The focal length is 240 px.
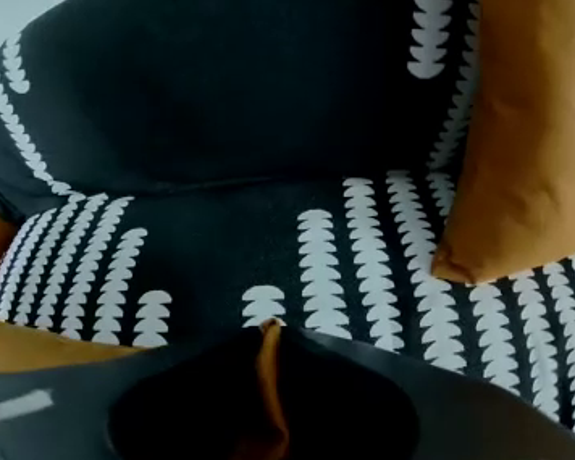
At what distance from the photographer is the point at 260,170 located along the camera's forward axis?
1.195ft

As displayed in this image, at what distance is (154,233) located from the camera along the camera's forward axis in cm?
36.0

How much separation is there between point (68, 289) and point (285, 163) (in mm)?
414

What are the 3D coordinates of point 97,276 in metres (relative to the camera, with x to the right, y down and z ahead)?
(-0.302, 0.078, 0.326)

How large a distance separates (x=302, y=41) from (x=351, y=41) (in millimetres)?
55

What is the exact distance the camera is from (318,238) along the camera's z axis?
0.33 metres

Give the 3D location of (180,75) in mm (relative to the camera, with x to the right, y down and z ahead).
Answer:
(-131, -190, 250)

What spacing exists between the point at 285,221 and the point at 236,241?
0.243 feet

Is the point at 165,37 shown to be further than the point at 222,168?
No

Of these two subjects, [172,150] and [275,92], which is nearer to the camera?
[275,92]

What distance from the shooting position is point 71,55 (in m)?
0.21

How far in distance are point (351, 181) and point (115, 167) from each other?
391 millimetres

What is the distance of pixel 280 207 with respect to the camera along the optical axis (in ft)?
1.18

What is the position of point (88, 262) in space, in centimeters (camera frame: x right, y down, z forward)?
(-33.7, 5.8, 34.1)

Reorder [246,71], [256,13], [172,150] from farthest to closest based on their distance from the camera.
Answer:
[172,150]
[246,71]
[256,13]

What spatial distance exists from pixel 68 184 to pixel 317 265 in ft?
1.58

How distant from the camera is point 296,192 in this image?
0.37 meters

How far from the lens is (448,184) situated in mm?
349

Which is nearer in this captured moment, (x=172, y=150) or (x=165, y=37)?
(x=165, y=37)

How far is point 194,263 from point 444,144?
0.41 meters

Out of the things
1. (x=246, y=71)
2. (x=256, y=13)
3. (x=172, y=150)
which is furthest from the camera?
(x=172, y=150)

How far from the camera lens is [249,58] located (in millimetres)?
240

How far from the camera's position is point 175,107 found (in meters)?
0.28
